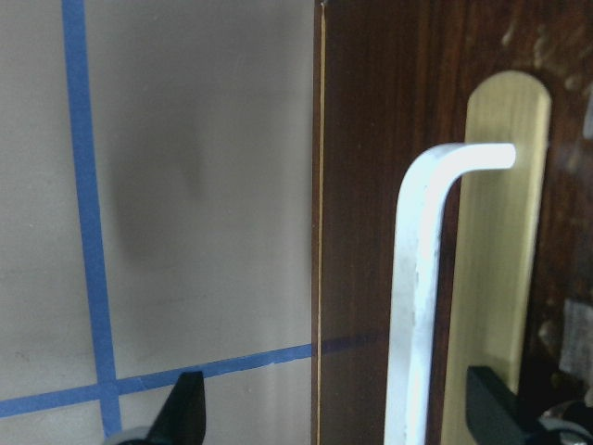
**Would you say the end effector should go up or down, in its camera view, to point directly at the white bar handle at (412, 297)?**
up

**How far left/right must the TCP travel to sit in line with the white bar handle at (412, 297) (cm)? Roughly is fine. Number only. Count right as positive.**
2

